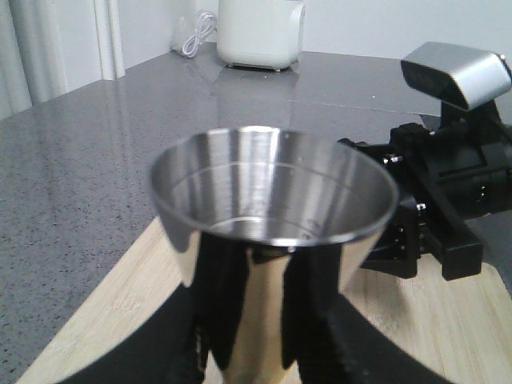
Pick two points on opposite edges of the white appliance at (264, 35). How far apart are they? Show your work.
Physical size ≈ 20.6 cm
Opposite edges: (218, 35), (302, 35)
Size in the image = 302 - 218 = 84 px
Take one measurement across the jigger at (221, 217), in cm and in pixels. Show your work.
Physical size ≈ 4.6 cm
Opposite edges: (151, 169), (335, 296)
Size in the image = sqrt((335 - 151)^2 + (296 - 169)^2) = 224 px
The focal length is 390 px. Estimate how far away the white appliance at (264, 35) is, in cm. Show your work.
Distance = focal length * physical size / size in the image = 390 * 20.6 / 84 = 95.6 cm
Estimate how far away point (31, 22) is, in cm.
62.0
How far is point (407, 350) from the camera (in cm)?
23.2
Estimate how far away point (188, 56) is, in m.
1.053
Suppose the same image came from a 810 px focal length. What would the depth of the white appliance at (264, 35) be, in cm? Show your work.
Distance = focal length * physical size / size in the image = 810 * 20.6 / 84 = 198.6 cm
